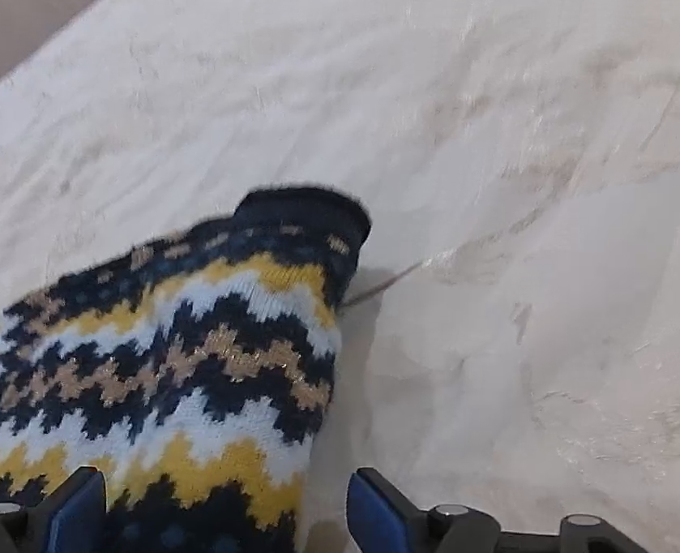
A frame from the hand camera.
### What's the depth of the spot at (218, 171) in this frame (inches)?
Approximately 12.7 in

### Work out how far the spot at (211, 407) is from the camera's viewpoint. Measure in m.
Approximately 0.152 m

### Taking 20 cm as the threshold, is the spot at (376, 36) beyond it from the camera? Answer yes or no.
Yes

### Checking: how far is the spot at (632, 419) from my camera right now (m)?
Approximately 0.145 m

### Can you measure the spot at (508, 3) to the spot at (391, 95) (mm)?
Approximately 119 mm

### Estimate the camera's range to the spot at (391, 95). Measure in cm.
Approximately 31.4 cm

